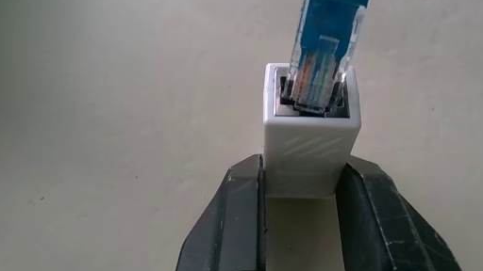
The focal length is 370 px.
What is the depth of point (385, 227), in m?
0.067
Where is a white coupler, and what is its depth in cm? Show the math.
Position in the image: (310, 132)
Opposite edges: (264, 130), (359, 131)
Apparent span = sqrt((359 - 264)^2 + (131 - 130)^2) = 95 px
Actual span: about 2.0 cm
Distance = focal length * actual span / apparent span = 370 * 2.0 / 95 = 7.8 cm
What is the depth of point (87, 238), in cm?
10.0
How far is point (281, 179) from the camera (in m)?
0.091
